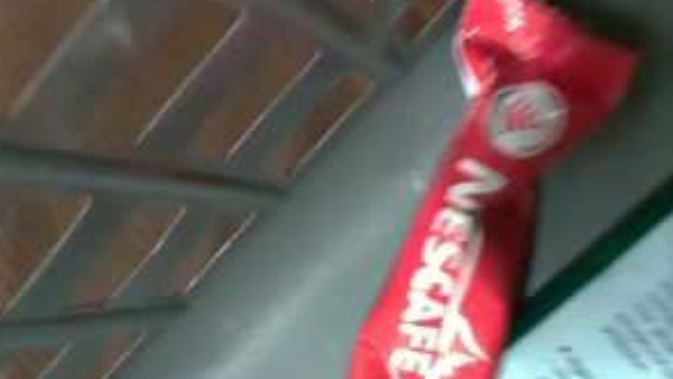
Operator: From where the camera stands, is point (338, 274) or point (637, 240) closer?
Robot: point (637, 240)
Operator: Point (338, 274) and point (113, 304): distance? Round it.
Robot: about 5 centimetres
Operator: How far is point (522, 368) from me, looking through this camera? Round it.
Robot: about 16 centimetres
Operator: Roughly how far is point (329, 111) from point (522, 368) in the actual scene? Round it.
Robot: about 7 centimetres
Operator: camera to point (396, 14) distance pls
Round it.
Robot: about 14 centimetres
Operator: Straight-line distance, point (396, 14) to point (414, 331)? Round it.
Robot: about 6 centimetres
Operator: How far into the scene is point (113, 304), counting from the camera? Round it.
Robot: about 16 centimetres
